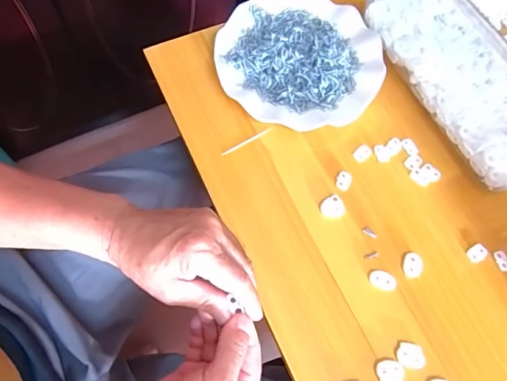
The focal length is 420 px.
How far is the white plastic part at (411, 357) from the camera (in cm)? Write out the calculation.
Endpoints: (395, 356), (424, 356)
Physical span ≈ 2.5 cm
Span in pixels = 424 − 395 = 29 px
Distance from the camera = focal length × physical span ÷ span in pixels = 420 × 2.5 ÷ 29 = 36.2 cm
